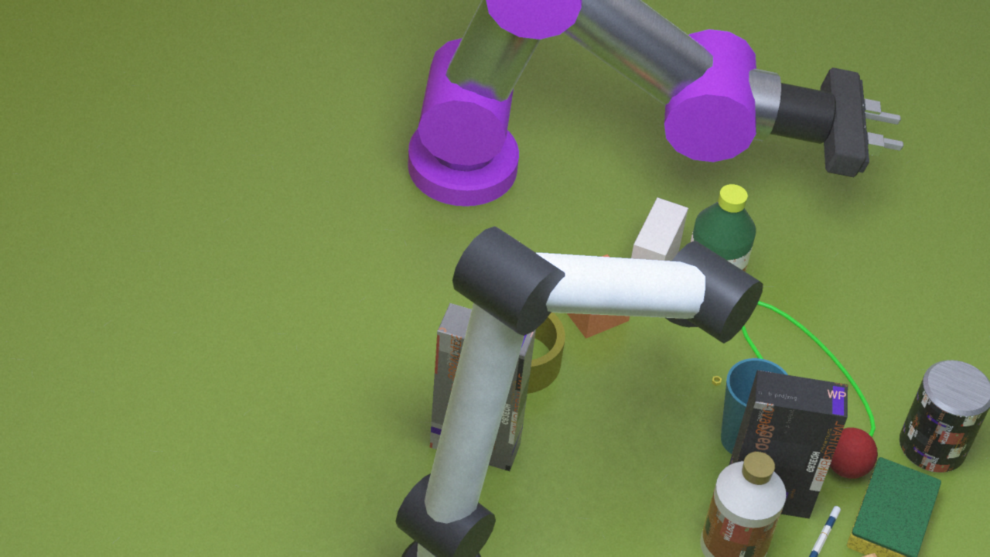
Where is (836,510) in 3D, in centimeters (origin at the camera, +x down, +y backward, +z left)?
(24.4, -176.0, -35.9)

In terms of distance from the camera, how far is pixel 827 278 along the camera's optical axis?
198.8cm

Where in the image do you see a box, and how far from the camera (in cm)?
(793, 432), 165.6 cm

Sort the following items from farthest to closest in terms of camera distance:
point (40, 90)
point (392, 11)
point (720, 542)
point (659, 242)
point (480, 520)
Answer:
1. point (392, 11)
2. point (40, 90)
3. point (659, 242)
4. point (720, 542)
5. point (480, 520)

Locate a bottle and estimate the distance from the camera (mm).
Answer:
(744,509), 1634 mm

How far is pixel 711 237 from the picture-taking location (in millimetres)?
1845

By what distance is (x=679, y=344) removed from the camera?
1.906 meters

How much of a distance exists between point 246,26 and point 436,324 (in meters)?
0.564

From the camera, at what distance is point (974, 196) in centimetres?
209.8

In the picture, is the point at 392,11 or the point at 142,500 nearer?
the point at 142,500

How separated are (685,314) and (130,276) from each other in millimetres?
741

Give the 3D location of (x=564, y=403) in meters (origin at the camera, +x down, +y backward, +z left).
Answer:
(0.137, -1.839, -0.076)

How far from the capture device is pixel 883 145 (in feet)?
6.289

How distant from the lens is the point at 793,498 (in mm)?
1737

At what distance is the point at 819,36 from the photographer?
228.3cm

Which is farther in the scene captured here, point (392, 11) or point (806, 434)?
point (392, 11)

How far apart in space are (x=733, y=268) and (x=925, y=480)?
1.453ft

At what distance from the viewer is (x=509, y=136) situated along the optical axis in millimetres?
2062

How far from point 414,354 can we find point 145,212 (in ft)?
1.247
